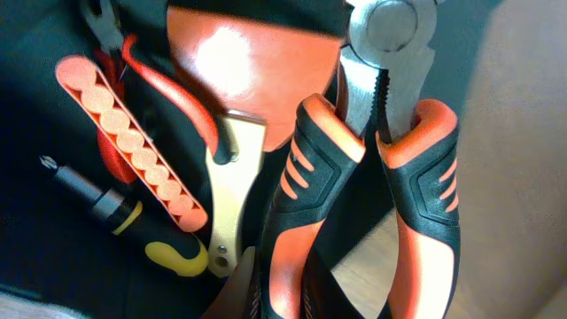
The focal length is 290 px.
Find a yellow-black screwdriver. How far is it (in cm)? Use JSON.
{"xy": [174, 249], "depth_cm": 18.7}
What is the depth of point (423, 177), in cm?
7.2
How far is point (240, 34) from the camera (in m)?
0.154
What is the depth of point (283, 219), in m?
0.079
